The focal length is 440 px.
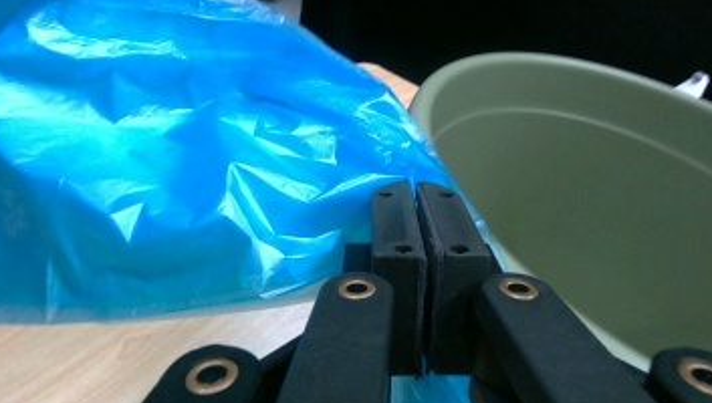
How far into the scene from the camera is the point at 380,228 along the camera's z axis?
8.8 cm

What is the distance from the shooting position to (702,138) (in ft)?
0.78

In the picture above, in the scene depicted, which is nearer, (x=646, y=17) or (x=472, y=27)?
(x=646, y=17)

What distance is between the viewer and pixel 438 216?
0.304 feet

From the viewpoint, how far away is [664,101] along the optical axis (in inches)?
9.54

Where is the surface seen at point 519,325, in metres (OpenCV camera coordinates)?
(0.024, 0.018, 0.062)

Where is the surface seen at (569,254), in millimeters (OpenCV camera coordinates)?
(141, 35, 282)

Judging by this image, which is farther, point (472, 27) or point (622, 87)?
point (472, 27)

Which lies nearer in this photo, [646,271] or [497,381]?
[497,381]

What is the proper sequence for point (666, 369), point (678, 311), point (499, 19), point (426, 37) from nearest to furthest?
point (666, 369), point (678, 311), point (499, 19), point (426, 37)

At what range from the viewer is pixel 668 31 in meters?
0.99

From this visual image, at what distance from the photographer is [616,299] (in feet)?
0.89

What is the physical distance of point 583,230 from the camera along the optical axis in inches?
10.91

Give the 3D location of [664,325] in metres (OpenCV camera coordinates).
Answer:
(0.183, 0.074, 0.250)

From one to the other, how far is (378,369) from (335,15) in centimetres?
153.0

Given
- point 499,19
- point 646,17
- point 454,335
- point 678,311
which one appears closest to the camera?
point 454,335

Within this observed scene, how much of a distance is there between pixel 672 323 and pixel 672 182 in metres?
0.08

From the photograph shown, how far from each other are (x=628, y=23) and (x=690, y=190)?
1.01 metres

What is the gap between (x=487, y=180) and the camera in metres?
0.26

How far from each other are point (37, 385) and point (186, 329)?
0.08m

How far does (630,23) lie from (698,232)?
102.2 cm

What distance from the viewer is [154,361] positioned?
27.9 centimetres

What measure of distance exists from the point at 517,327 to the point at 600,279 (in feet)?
0.83
